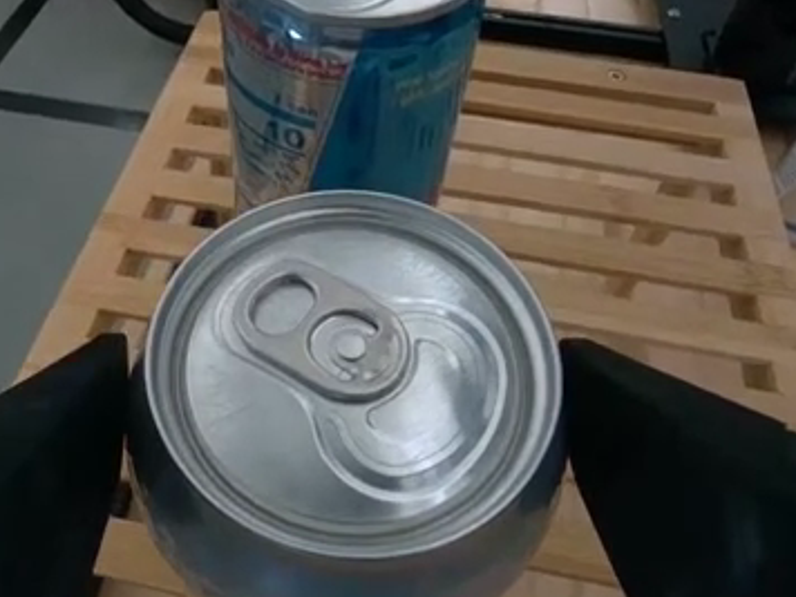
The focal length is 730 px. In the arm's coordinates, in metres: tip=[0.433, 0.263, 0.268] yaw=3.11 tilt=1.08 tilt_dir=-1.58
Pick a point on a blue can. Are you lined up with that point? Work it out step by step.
Blue can: at (352, 34)
Where the gripper would land, going straight down: (362, 378)
Gap right in the image: about 0.001 m
Gap up in the image: about 0.052 m
Image right, in the arm's axes = (cos(yaw), sin(yaw)) = (cos(3.11), sin(3.11)) = (-1.000, 0.032)
Image up, in the arm's axes = (-sin(yaw), cos(yaw)) = (-0.032, -1.000)
Move = gap right * image right + gap up * image up = 0.001 * (-1.000, 0.032) + 0.052 * (-0.032, -1.000) = (-0.003, -0.052) m
Goal = tip + move = (0.433, 0.263) + (-0.003, -0.052) = (0.430, 0.211) m
Length of the move = sqrt((-0.003)^2 + (-0.052)^2) = 0.052 m
Lined up (within 0.02 m)? 0.052 >= 0.02, so no
